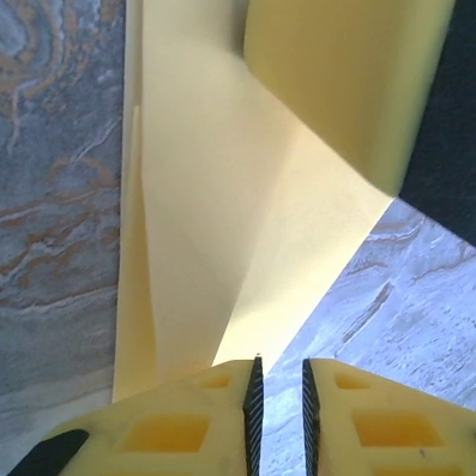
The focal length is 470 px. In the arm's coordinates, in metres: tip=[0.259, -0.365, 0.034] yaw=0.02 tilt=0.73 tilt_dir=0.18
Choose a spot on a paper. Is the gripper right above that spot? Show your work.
Paper: pixel (233, 218)
Where the gripper would land: (226, 341)
Gap right in the picture: about 0.003 m
Gap up in the picture: about 0.030 m
Picture right, in the arm's axes = (cos(yaw), sin(yaw)) = (cos(0.02), sin(0.02)) = (1.000, 0.020)
Picture up, in the arm's axes = (-sin(yaw), cos(yaw)) = (-0.020, 1.000)
Move = gap right * picture right + gap up * picture up = 0.003 * (1.000, 0.020) + 0.030 * (-0.020, 1.000) = (0.002, 0.030) m
Goal = tip + move = (0.259, -0.365) + (0.002, 0.030) = (0.261, -0.335) m
Distance to move = sqrt(0.002^2 + 0.030^2) = 0.030 m
Lined up (within 0.02 m)? 0.030 >= 0.02, so no
